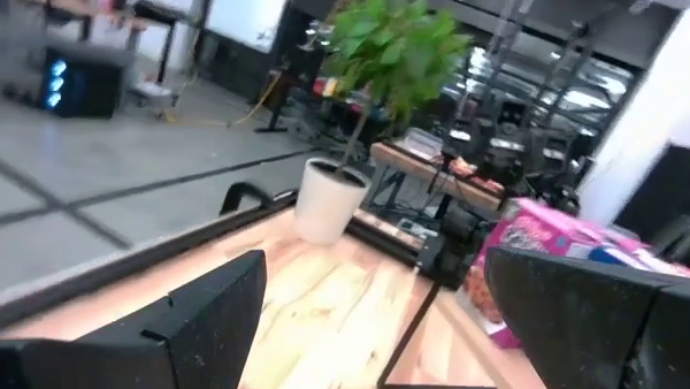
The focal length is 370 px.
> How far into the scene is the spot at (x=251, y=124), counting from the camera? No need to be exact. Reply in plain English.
Close to 15 feet.
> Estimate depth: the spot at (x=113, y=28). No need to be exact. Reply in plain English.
Close to 11 feet.
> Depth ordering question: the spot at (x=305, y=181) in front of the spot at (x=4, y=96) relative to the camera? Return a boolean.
True
